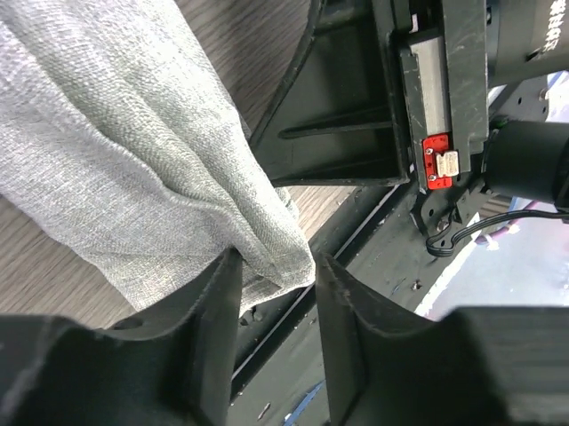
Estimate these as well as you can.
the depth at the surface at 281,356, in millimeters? The surface at 281,356 sits about 236 mm away.
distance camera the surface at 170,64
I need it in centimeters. Looks like 12.9 cm.
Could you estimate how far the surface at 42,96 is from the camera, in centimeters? Roughly 10.7 cm.
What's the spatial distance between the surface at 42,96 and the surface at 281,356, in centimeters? It comes to 19.9 cm.
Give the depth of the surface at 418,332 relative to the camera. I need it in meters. About 0.041 m from the camera.
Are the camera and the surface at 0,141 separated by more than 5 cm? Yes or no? Yes
